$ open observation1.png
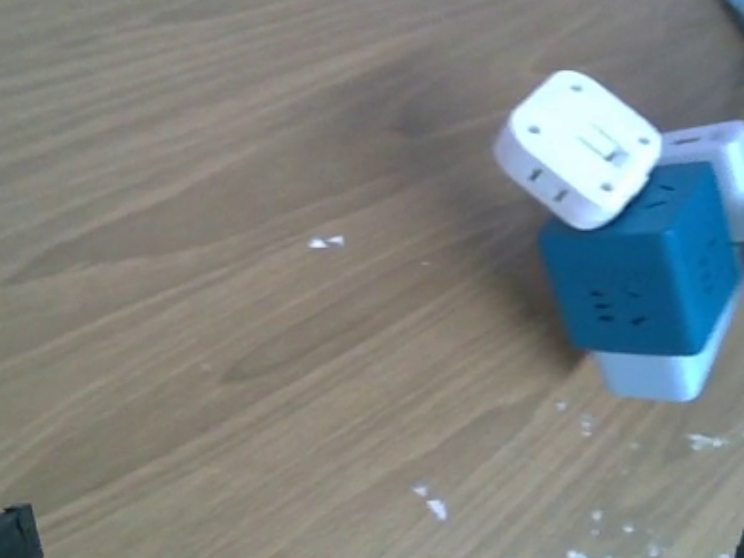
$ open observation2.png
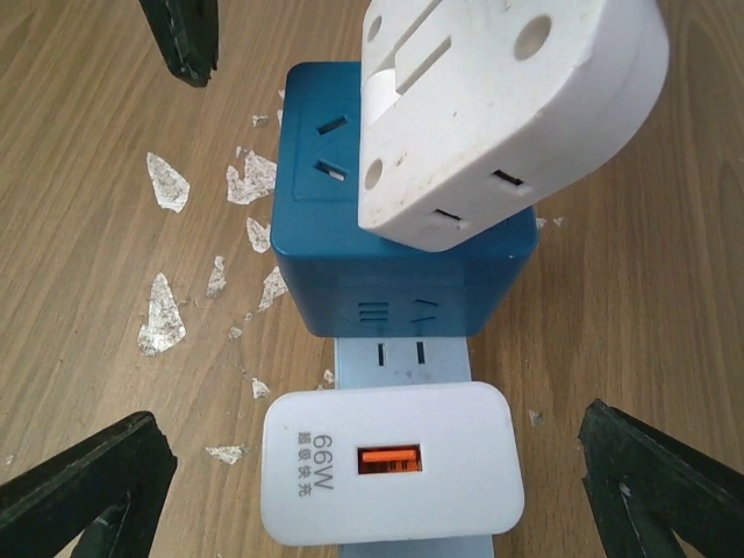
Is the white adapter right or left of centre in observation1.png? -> right
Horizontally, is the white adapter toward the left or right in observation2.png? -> right
